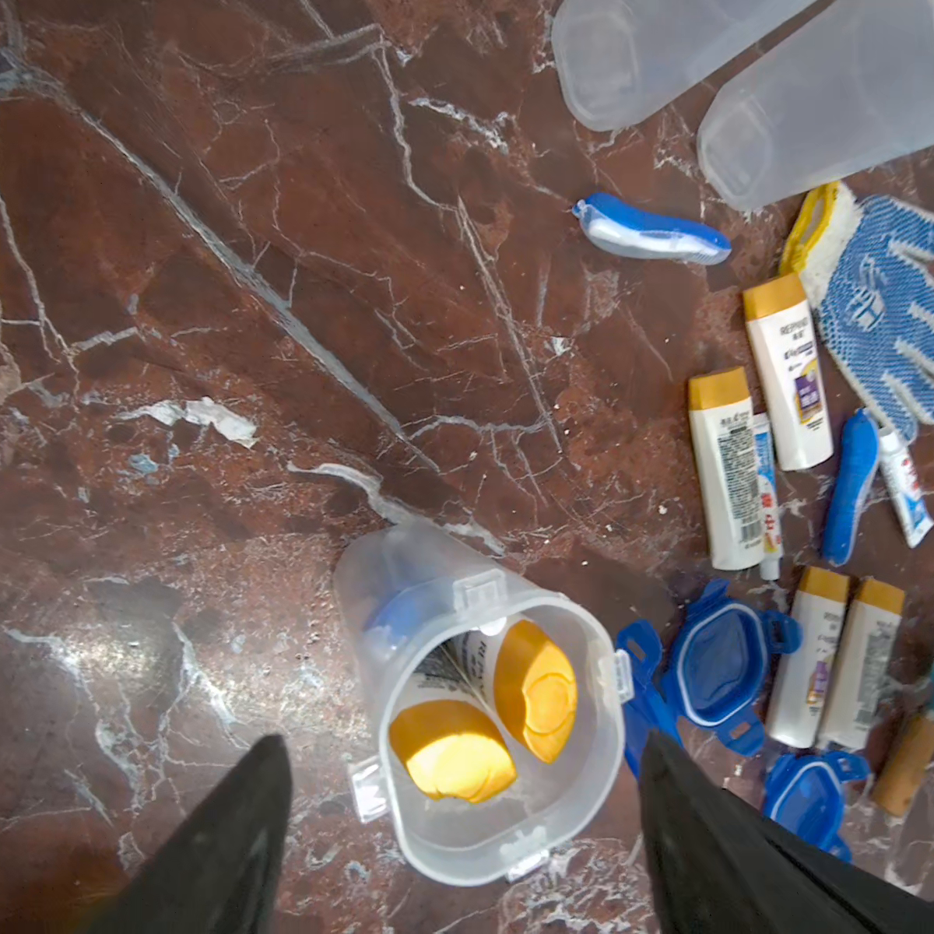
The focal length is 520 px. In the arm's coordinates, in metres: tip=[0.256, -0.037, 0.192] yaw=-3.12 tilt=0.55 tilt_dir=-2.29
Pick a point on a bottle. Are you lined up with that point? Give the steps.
Bottle: at (718, 391)
Spot straight below the gripper: (323, 545)
Gap right in the picture ~ 0.234 m
Gap up in the picture ~ 0.075 m
Picture right, in the arm's axes = (cos(yaw), sin(yaw)) = (cos(-3.12), sin(-3.12)) = (-1.000, -0.022)
Picture up, in the arm's axes = (-sin(yaw), cos(yaw)) = (0.022, -1.000)
Move = gap right * picture right + gap up * picture up = 0.234 * (-1.000, -0.022) + 0.075 * (0.022, -1.000) = (-0.232, -0.080) m
Goal = tip + move = (0.256, -0.037) + (-0.232, -0.080) = (0.024, -0.117) m
Distance to move = sqrt((-0.232)**2 + (-0.080)**2) = 0.245 m
Lined up (within 0.02 m)? 0.245 >= 0.02, so no
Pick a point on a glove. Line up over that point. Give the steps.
Glove: at (858, 251)
Spot straight below the gripper: (323, 545)
Gap right in the picture ~ 0.377 m
Gap up in the picture ~ 0.173 m
Picture right, in the arm's axes = (cos(yaw), sin(yaw)) = (cos(-3.12), sin(-3.12)) = (-1.000, -0.022)
Picture up, in the arm's axes = (-sin(yaw), cos(yaw)) = (0.022, -1.000)
Move = gap right * picture right + gap up * picture up = 0.377 * (-1.000, -0.022) + 0.173 * (0.022, -1.000) = (-0.373, -0.181) m
Goal = tip + move = (0.256, -0.037) + (-0.373, -0.181) = (-0.117, -0.218) m
Distance to move = sqrt((-0.373)**2 + (-0.181)**2) = 0.415 m
Lined up before moving (within 0.02 m)? 0.415 >= 0.02, so no
